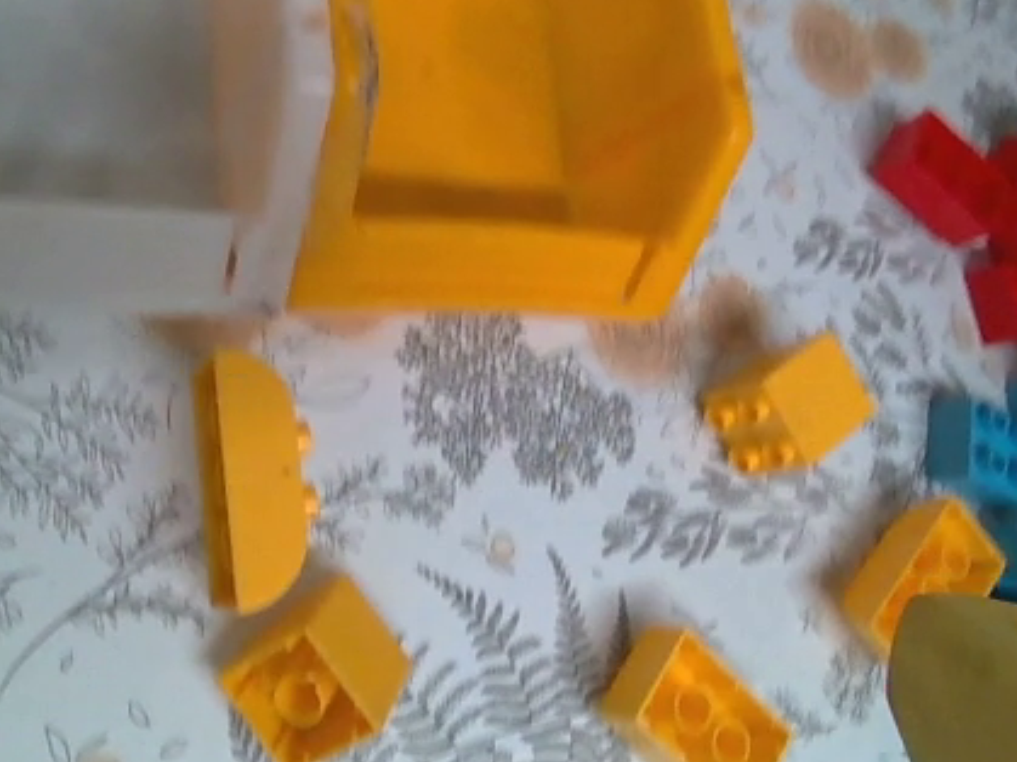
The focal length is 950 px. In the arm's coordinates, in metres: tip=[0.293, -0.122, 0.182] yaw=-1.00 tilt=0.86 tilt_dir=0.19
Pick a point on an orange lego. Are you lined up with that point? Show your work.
Orange lego: at (697, 726)
Going straight down, the gripper lands at: (161, 633)
Error right in the picture ≈ 0.149 m
Error up in the picture ≈ -0.028 m
Picture right, in the arm's axes = (cos(yaw), sin(yaw)) = (cos(-1.00), sin(-1.00)) = (0.540, -0.841)
Picture up, in the arm's axes = (-sin(yaw), cos(yaw)) = (0.841, 0.540)
Move = error right × picture right + error up × picture up = 0.149 × (0.540, -0.841) + (-0.028) × (0.841, 0.540) = (0.057, -0.140) m
Goal = tip + move = (0.293, -0.122) + (0.057, -0.140) = (0.350, -0.262) m
Distance to move = √(0.057² + (-0.140)²) = 0.151 m
Lined up (within 0.02 m)? 0.151 ≥ 0.02, so no
